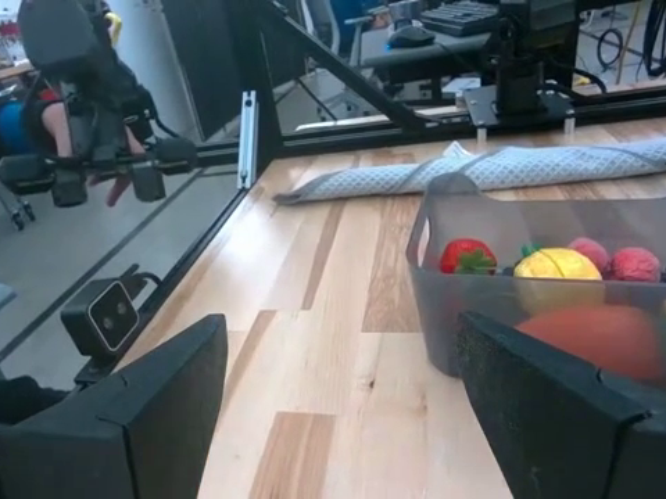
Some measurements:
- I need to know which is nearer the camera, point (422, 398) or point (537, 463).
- Point (537, 463), by the look of it.
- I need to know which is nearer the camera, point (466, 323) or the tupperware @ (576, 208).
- Point (466, 323), by the look of it.
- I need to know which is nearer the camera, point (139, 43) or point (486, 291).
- Point (486, 291), by the look of it.
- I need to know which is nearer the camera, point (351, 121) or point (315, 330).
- Point (315, 330), by the look of it.
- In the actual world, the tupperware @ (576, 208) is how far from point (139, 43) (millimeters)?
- 3943 millimetres or so.
